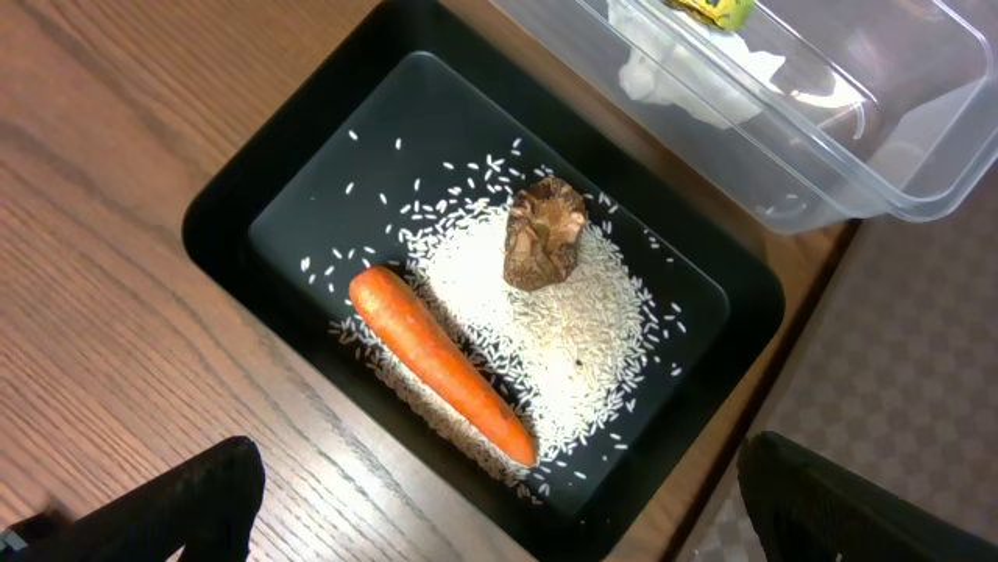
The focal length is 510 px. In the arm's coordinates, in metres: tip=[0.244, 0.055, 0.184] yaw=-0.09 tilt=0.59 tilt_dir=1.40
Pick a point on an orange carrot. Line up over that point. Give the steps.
Orange carrot: pixel (393, 311)
Where the gripper would land: (483, 389)
Offset right in the picture: about -0.047 m
Offset up in the picture: about 0.040 m
Picture right, in the arm's axes = (cos(yaw), sin(yaw)) = (cos(-0.09), sin(-0.09)) = (0.996, -0.090)
Picture up, in the arm's axes = (-sin(yaw), cos(yaw)) = (0.090, 0.996)
Move = offset right * picture right + offset up * picture up = -0.047 * (0.996, -0.090) + 0.040 * (0.090, 0.996) = (-0.043, 0.044) m
Goal = tip + move = (0.244, 0.055) + (-0.043, 0.044) = (0.201, 0.099) m
Length of the move = sqrt((-0.043)^2 + 0.044^2) = 0.062 m
Lined up before moving (within 0.02 m)? 0.062 >= 0.02, so no
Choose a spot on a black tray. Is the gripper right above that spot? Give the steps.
Black tray: pixel (414, 85)
Where the gripper would land: (483, 389)
Offset right in the picture: about -0.044 m
Offset up in the picture: about 0.179 m
Picture right, in the arm's axes = (cos(yaw), sin(yaw)) = (cos(-0.09), sin(-0.09)) = (0.996, -0.090)
Picture up, in the arm's axes = (-sin(yaw), cos(yaw)) = (0.090, 0.996)
Move = offset right * picture right + offset up * picture up = -0.044 * (0.996, -0.090) + 0.179 * (0.090, 0.996) = (-0.028, 0.182) m
Goal = tip + move = (0.244, 0.055) + (-0.028, 0.182) = (0.216, 0.237) m
Length of the move = sqrt((-0.028)^2 + 0.182^2) = 0.184 m
Lined up (within 0.02 m)? 0.184 >= 0.02, so no
